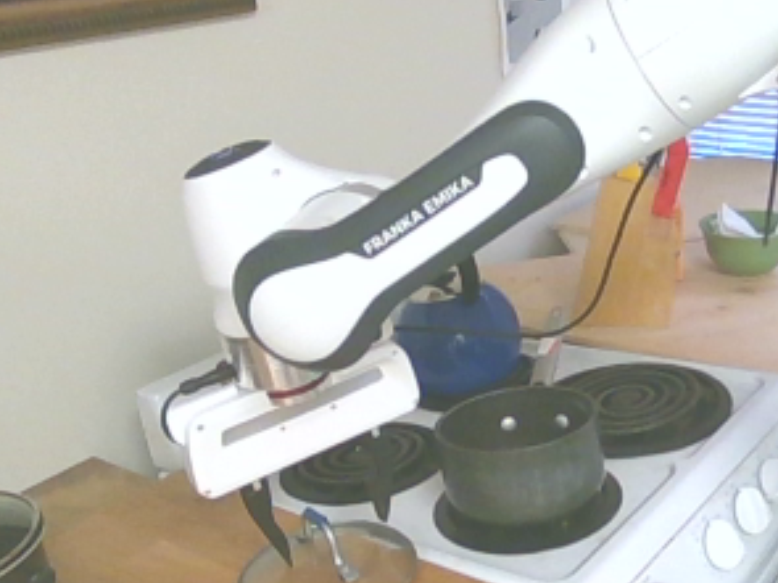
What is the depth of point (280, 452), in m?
0.850
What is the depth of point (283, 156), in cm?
75.7
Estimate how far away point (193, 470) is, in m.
0.815
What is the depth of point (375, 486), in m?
0.920
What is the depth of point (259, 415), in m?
0.832
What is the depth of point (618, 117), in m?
0.631
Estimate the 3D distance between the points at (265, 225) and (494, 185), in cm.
21.0
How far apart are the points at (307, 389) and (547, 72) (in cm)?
33.6
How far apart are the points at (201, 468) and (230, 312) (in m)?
0.128
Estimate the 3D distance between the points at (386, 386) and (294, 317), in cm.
22.4
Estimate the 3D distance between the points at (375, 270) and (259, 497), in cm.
29.3
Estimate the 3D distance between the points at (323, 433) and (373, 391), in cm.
5.4
